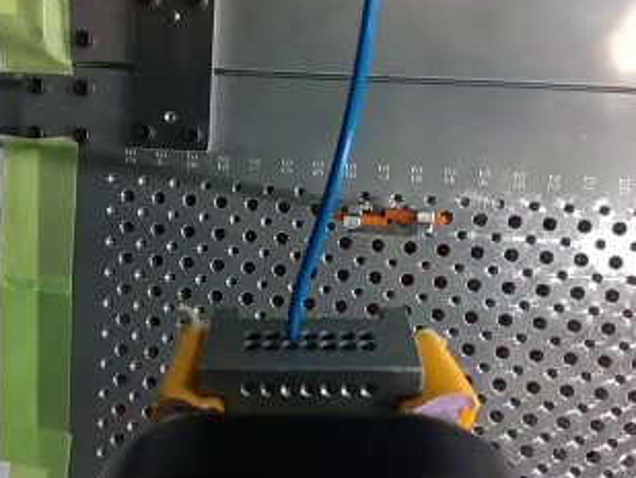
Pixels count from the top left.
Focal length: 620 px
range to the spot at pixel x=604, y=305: 14.8 in
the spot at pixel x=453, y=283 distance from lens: 15.0 in
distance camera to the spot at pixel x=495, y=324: 15.0 in
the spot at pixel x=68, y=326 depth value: 15.8 in
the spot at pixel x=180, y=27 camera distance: 15.0 in
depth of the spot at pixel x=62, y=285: 15.8 in
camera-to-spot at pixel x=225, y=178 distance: 15.3 in
